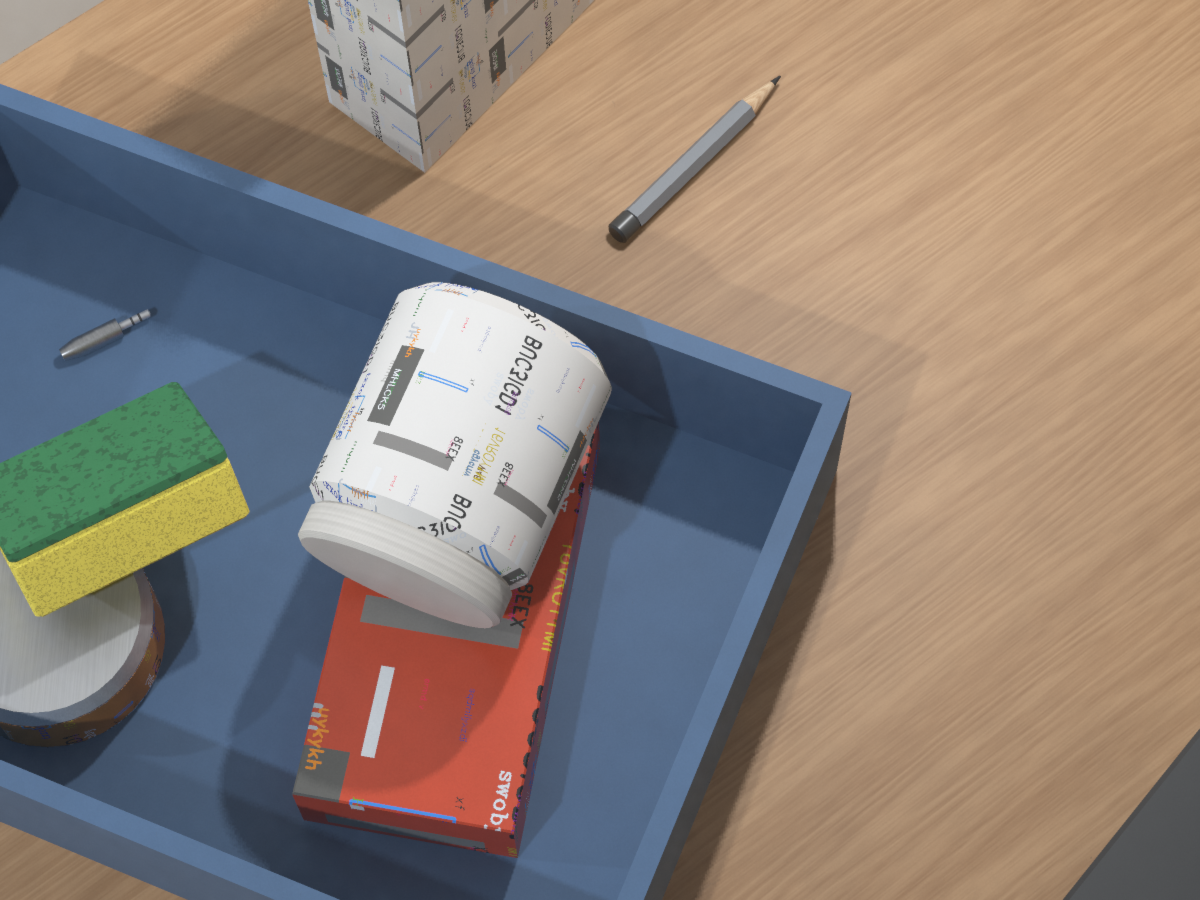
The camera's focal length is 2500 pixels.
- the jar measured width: 8.6 cm
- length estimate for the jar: 12.2 cm
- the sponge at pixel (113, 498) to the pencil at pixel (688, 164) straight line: 29.8 cm
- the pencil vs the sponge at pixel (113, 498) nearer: The sponge
